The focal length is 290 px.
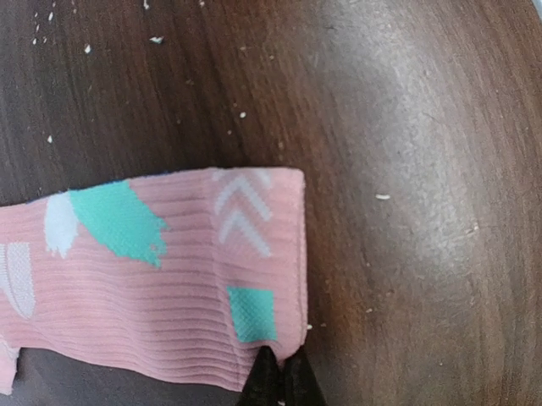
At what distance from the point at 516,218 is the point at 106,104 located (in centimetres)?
15.0

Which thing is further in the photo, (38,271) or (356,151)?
(38,271)

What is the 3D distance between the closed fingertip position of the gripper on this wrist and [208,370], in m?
0.031

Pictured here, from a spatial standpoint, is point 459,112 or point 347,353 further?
point 347,353

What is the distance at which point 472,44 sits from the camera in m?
0.065

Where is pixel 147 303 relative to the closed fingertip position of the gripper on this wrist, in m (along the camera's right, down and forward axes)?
(-0.049, -0.019, 0.001)

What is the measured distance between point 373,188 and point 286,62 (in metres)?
0.045

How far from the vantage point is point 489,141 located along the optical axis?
0.071 m

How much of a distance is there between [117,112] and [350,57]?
8.0 cm

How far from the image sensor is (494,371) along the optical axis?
86 mm

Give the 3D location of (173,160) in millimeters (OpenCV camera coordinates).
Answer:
(-34, -17, 87)

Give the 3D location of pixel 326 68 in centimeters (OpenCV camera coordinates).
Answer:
(1.4, -4.1, 7.4)

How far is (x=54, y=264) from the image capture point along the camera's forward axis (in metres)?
0.099

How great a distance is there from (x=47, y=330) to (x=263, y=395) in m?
0.130

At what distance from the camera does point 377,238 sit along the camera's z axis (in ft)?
0.271

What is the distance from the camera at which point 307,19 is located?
2.82 inches

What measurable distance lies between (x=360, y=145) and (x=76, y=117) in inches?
4.17

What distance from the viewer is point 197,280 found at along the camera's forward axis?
0.294 ft

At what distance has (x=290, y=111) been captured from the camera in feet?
0.258

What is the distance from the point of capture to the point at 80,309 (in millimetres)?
102

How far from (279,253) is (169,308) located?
0.047m

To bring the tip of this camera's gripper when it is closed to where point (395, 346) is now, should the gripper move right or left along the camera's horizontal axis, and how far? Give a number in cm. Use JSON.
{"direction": "right", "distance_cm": 4.1}

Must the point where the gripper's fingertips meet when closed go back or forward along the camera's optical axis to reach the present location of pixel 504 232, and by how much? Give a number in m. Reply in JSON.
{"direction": "back", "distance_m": 0.018}

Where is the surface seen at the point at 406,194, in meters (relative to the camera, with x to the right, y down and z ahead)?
(0.038, -0.005, 0.078)

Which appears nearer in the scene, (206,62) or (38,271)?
(206,62)
